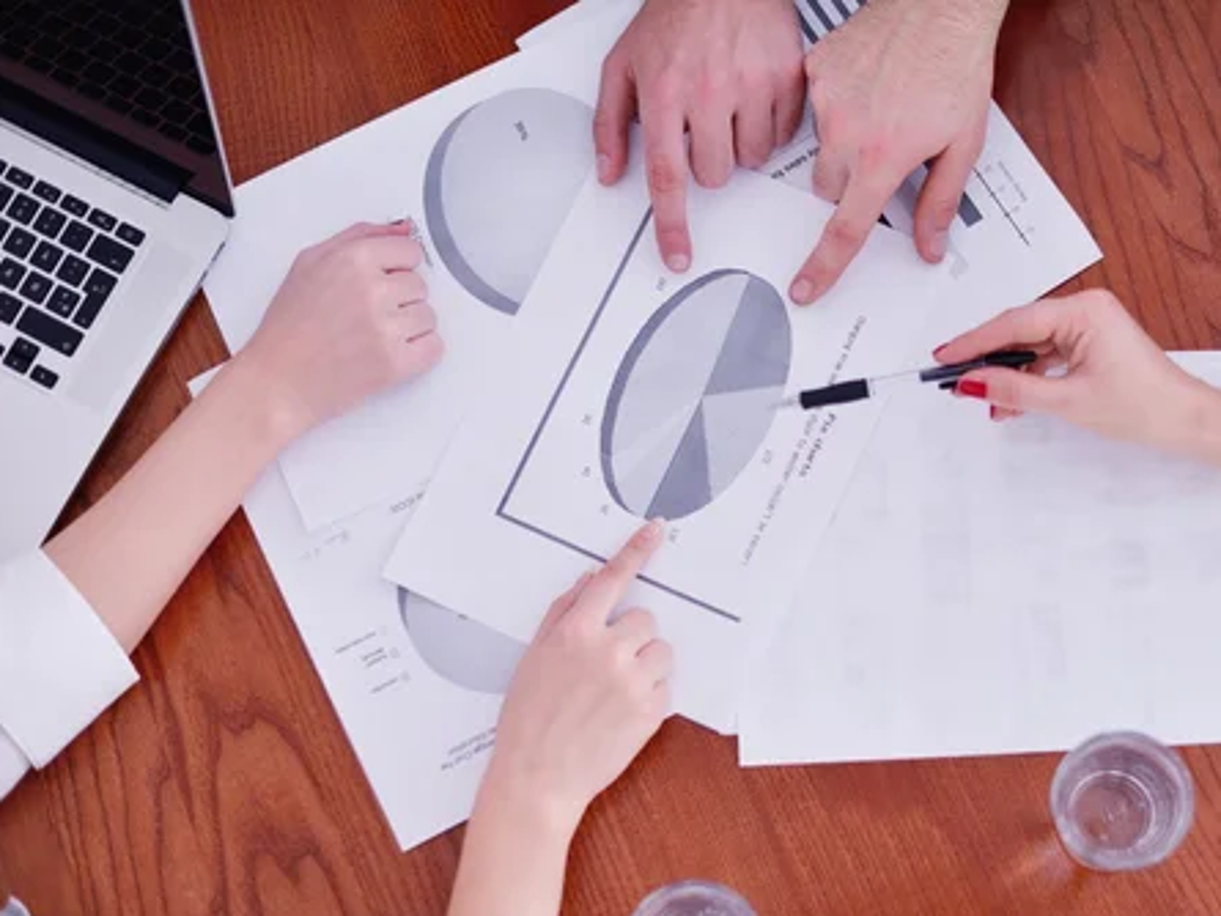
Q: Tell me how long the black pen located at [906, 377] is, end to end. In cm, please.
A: 13.4cm
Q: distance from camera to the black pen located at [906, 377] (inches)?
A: 43.6in
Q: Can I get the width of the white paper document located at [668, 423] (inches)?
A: 7.7in
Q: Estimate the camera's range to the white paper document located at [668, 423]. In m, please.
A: 1.103m
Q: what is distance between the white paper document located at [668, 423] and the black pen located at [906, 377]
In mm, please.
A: 126mm
